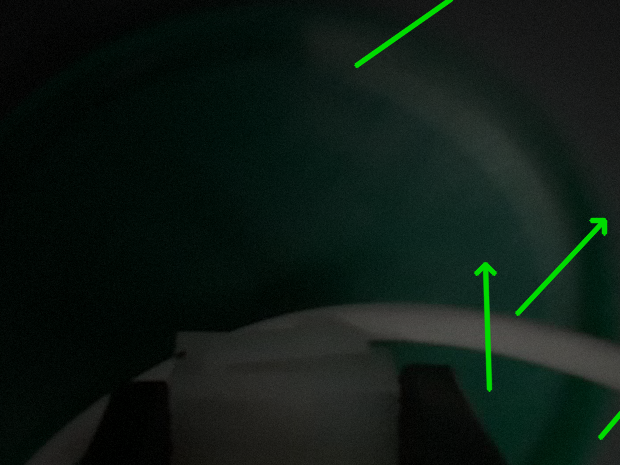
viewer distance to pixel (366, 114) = 5.3 in.
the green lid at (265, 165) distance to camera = 5.4 in.
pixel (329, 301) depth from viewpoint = 5.7 in.
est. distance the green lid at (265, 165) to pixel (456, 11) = 1.2 in.
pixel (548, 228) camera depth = 5.7 in.
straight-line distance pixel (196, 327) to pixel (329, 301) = 0.7 in.
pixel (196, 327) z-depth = 5.7 in.
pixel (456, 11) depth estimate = 5.3 in.
